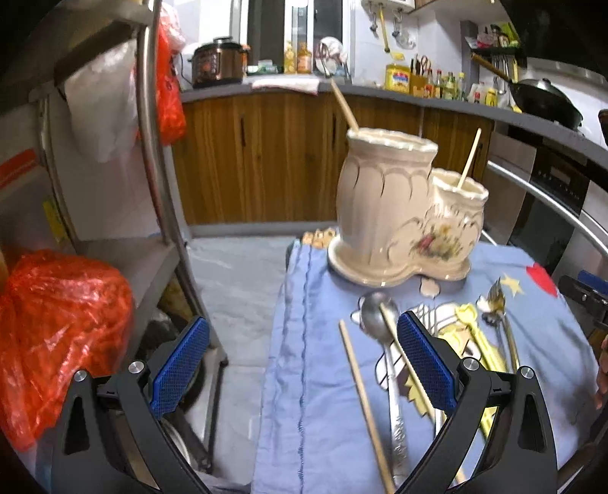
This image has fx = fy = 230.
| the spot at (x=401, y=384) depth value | 0.153 metres |
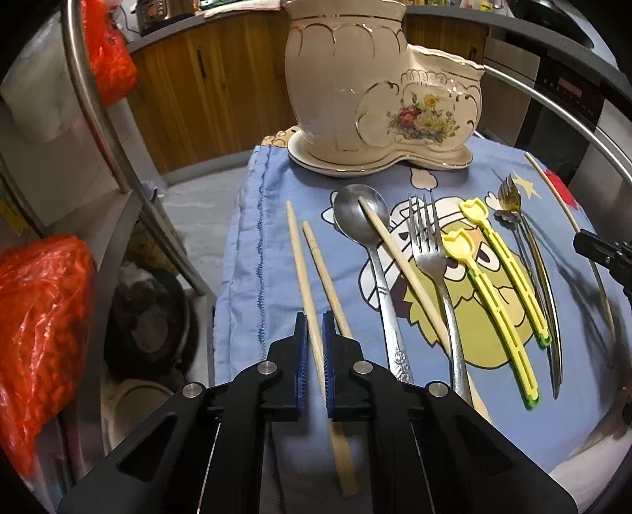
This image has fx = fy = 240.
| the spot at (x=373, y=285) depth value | 0.142 metres |
